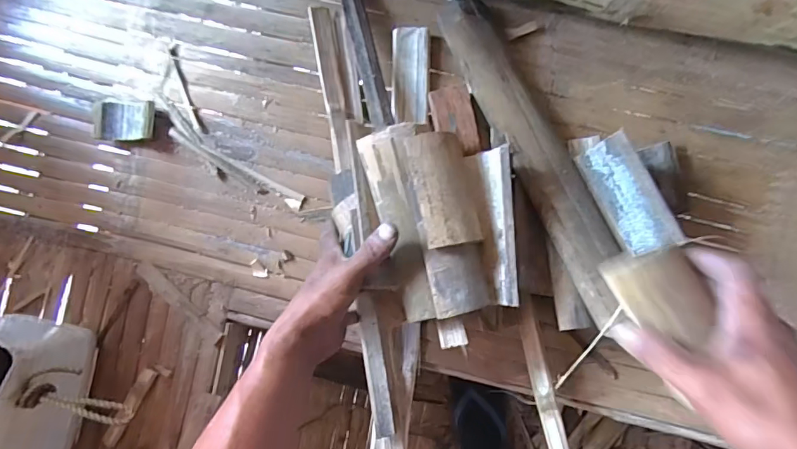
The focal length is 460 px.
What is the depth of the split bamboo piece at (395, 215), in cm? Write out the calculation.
Edge pixels: (392, 124), (408, 321)
Real size ≈ 18.1 cm
Size in pixels = sqrt((408 - 392)^2 + (321 - 124)^2) = 198 px
Depth = focal length * real size / size in pixels = 460 * 18.1 / 198 = 42.1 cm
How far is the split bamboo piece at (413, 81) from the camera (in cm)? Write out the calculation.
Edge pixels: (411, 26), (409, 121)
Real size ≈ 10.7 cm
Size in pixels = sqrt((411 - 409)^2 + (121 - 26)^2) = 95 px
Depth = focal length * real size / size in pixels = 460 * 10.7 / 95 = 51.8 cm
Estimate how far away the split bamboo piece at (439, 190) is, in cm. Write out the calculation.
Edge pixels: (428, 131), (457, 245)
Real size ≈ 10.7 cm
Size in pixels = sqrt((457 - 428)^2 + (245 - 131)^2) = 118 px
Depth = focal length * real size / size in pixels = 460 * 10.7 / 118 = 41.7 cm
